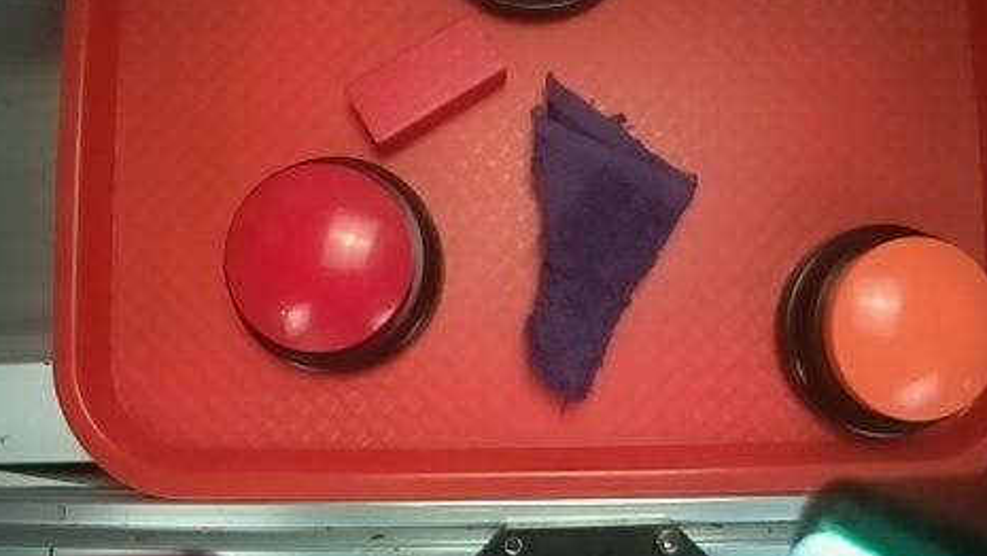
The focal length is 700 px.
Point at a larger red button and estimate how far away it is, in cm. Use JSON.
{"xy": [321, 253], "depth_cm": 25.2}
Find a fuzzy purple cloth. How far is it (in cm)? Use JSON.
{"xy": [595, 240], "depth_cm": 27.6}
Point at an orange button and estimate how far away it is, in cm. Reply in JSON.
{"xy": [913, 327], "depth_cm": 25.5}
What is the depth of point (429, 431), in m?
0.286
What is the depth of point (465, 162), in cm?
28.9
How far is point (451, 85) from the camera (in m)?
0.281
